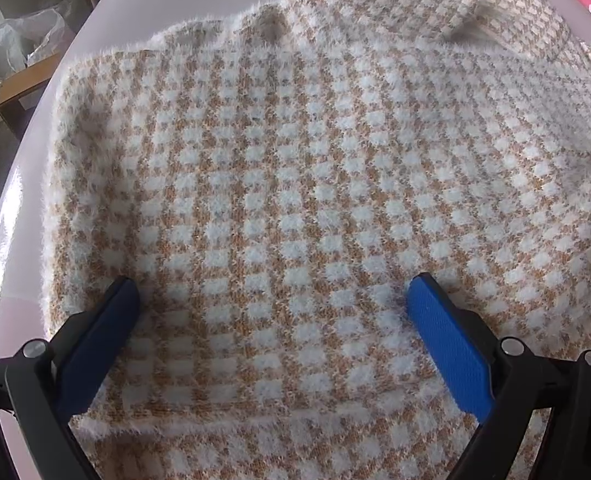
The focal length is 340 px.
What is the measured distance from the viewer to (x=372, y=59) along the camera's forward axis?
0.468ft

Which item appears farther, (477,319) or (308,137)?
(308,137)

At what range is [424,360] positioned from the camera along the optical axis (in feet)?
0.340

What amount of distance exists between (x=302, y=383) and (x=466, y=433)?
6.0 centimetres

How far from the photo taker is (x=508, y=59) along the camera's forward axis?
15.4 cm

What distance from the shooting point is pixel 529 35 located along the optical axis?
15.8 cm

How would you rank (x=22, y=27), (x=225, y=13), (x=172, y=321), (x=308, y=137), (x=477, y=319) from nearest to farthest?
(x=477, y=319)
(x=172, y=321)
(x=308, y=137)
(x=225, y=13)
(x=22, y=27)

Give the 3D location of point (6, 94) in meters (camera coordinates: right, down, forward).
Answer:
(-0.768, -0.351, 0.578)

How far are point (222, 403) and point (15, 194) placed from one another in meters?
0.155

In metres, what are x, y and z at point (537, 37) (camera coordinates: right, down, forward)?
(0.173, -0.129, 0.155)

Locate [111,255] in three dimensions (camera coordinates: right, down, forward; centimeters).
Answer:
(-6.7, 0.8, 11.0)

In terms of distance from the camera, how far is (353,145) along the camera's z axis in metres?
0.132

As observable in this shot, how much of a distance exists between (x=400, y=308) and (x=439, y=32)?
161mm

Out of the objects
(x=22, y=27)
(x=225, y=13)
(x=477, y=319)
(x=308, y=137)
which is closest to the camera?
(x=477, y=319)

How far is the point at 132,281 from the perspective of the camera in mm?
104

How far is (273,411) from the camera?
0.315 ft

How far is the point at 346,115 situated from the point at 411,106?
3.1cm

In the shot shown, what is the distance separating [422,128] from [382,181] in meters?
0.034

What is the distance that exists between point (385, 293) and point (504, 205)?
67 millimetres

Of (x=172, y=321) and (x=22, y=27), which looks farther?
(x=22, y=27)

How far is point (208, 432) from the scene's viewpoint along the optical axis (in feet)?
0.298

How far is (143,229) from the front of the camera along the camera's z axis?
0.118 metres

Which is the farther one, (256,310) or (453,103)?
(453,103)
